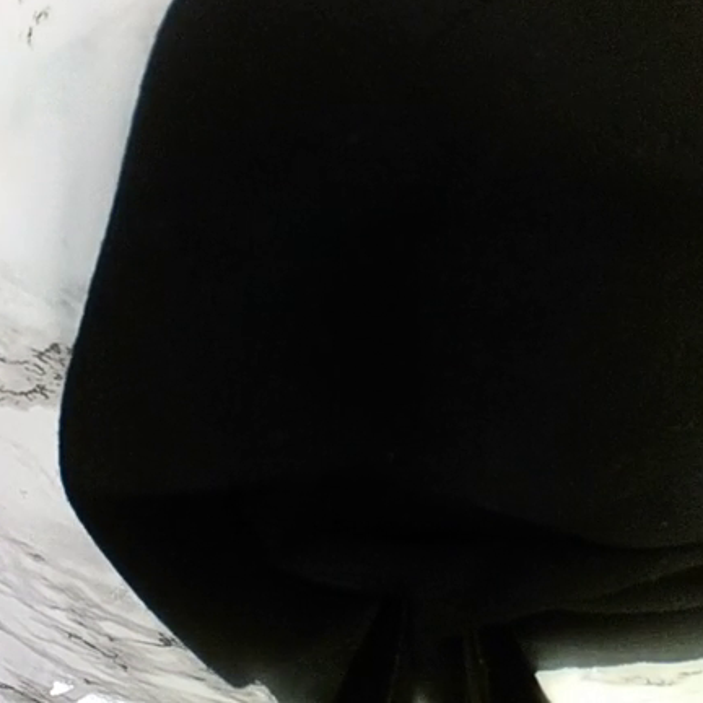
The vertical component of the black cloth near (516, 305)'s offset from the gripper axis, in the wrist image, is 6.0 cm up.
For the fingers to line up with the black cloth, the hand should shift 0.9 cm to the right.
